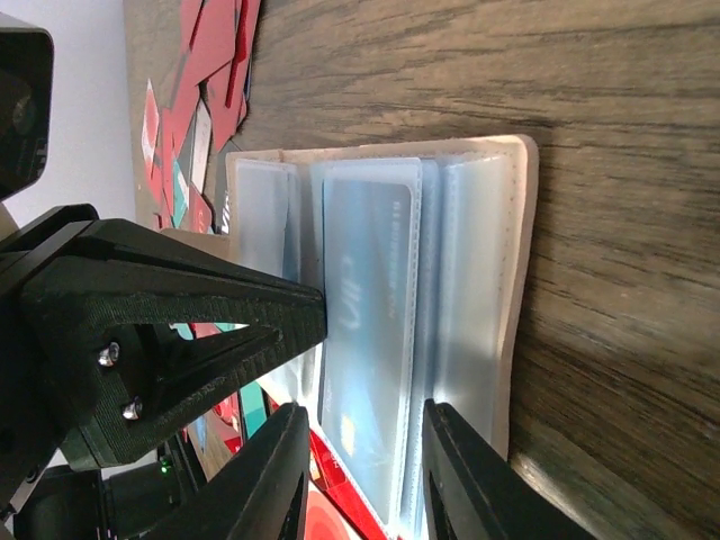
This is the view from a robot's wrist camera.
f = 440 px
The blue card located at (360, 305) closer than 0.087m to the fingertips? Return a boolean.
True
